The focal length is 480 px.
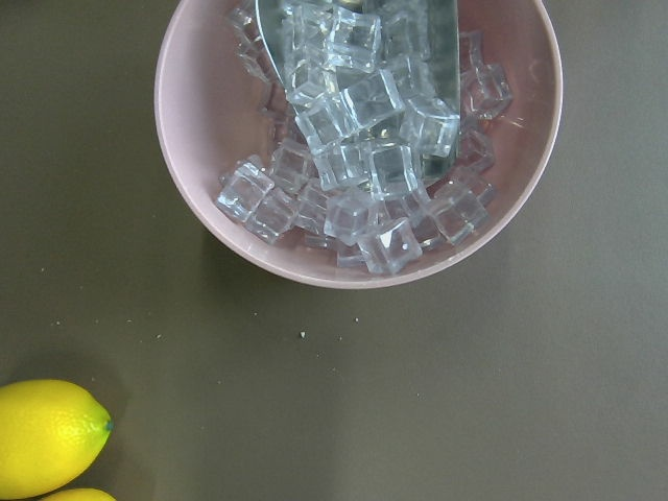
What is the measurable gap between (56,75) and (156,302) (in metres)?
0.185

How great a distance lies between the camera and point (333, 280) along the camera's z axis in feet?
0.758

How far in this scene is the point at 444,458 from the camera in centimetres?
31.1

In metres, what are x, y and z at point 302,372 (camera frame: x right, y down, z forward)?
(-0.022, 0.083, 0.323)

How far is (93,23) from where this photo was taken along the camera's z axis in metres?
0.357

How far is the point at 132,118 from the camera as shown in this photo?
348 mm

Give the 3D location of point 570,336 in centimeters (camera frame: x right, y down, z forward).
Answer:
(15.2, 5.7, 31.2)

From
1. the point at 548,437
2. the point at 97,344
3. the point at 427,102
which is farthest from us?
the point at 97,344

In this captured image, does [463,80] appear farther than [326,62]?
Yes

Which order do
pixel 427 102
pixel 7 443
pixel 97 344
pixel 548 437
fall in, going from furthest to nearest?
pixel 97 344
pixel 548 437
pixel 7 443
pixel 427 102

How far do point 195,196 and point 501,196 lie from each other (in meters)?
0.158

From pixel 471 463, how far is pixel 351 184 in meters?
0.198

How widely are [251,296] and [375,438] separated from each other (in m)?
0.125

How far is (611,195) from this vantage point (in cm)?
31.8

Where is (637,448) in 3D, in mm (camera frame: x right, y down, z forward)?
(191, 126, 303)

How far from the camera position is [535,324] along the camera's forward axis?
1.032 ft

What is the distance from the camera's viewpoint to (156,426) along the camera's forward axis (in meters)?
0.327

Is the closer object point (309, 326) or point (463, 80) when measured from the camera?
point (463, 80)

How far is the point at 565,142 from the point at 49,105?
367 millimetres

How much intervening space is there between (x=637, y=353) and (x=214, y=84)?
31.3cm

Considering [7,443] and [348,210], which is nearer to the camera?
[348,210]

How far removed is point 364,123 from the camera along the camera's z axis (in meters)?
0.243

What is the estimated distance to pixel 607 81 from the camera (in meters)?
0.325
